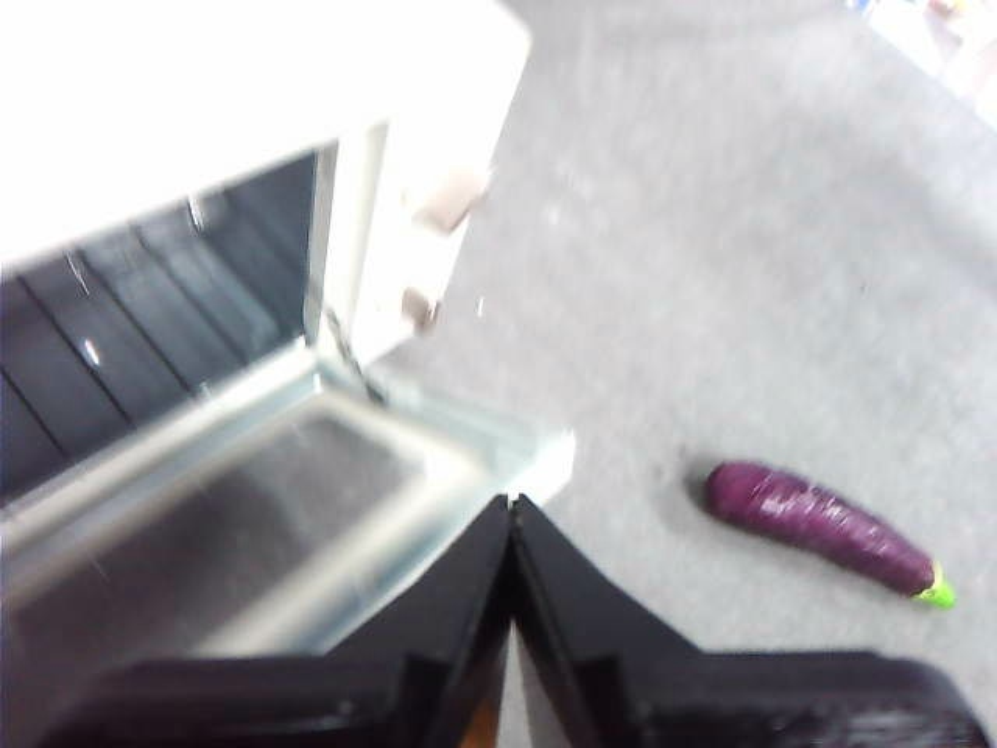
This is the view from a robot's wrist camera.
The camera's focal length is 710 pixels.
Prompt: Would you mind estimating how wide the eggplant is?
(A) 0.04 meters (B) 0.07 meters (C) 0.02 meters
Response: (A)

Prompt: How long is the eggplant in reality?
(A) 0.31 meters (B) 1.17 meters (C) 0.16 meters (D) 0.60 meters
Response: (C)

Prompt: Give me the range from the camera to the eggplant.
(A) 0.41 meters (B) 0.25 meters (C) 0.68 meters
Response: (A)

